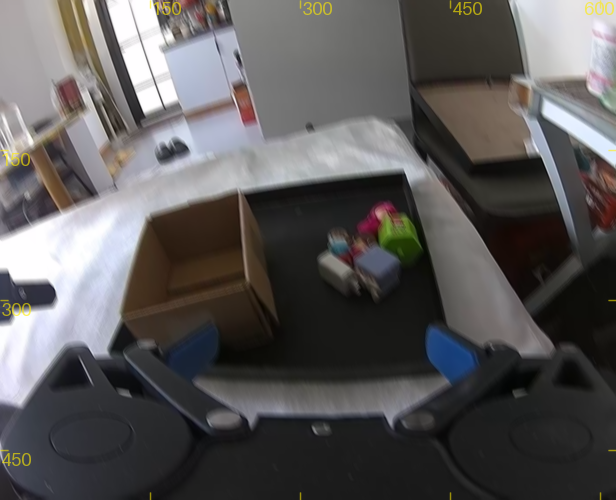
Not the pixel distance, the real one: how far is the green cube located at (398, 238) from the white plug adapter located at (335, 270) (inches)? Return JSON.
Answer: {"value_in": 3.2}
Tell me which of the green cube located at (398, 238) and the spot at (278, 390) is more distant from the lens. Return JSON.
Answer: {"value": "green cube located at (398, 238)"}
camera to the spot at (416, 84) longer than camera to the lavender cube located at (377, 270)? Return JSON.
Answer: {"value": true}
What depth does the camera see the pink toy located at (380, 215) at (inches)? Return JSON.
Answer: {"value_in": 17.0}
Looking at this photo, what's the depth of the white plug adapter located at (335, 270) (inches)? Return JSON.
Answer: {"value_in": 14.7}
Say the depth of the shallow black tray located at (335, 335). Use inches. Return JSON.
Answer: {"value_in": 13.7}
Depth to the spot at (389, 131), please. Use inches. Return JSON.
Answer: {"value_in": 26.0}
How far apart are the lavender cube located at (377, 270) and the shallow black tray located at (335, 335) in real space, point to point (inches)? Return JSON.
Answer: {"value_in": 3.3}
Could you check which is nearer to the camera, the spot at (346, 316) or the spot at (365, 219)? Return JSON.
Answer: {"value": "spot at (346, 316)"}
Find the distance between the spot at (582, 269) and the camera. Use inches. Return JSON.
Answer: {"value_in": 18.6}
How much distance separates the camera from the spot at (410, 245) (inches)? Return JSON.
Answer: {"value_in": 14.8}
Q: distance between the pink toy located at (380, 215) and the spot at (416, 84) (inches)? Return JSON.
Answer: {"value_in": 18.7}
